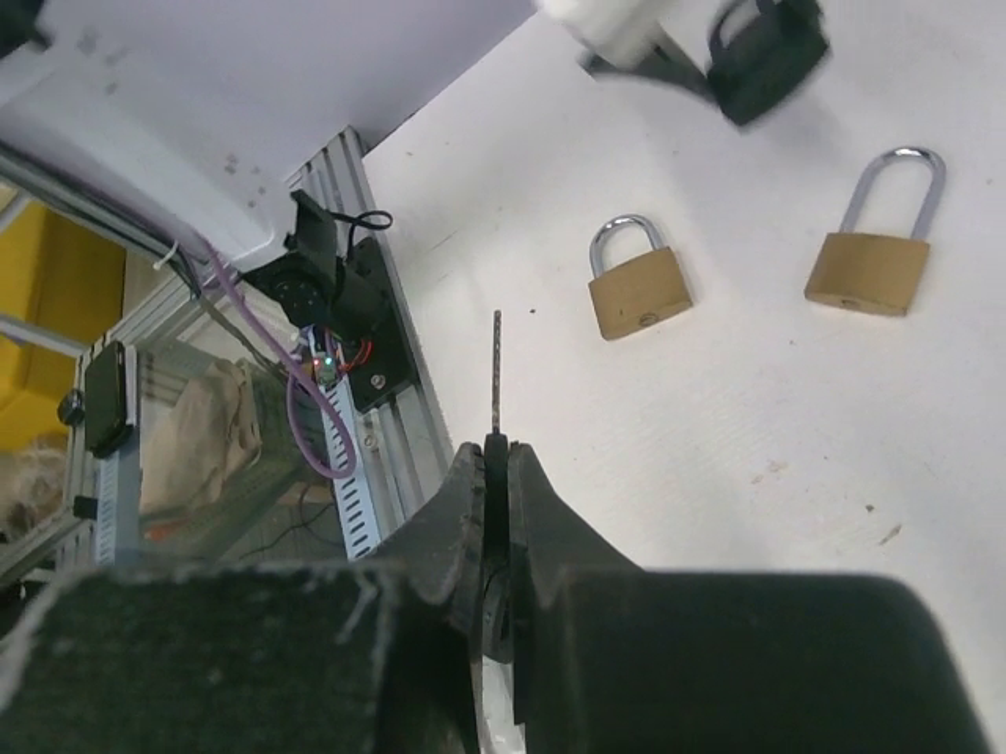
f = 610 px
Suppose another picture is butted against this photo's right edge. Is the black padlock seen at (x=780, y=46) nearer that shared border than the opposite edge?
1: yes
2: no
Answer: 1
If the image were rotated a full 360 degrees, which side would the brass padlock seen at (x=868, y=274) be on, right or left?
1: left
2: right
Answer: 2
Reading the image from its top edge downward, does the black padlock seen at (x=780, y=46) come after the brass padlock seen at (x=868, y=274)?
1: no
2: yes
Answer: 1
